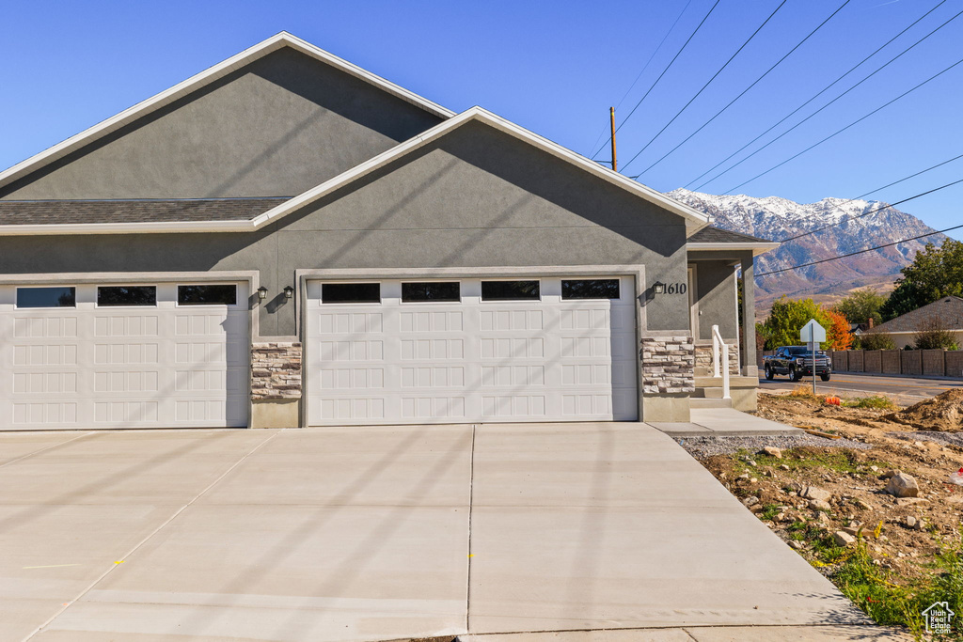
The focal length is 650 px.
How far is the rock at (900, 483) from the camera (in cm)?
718.4
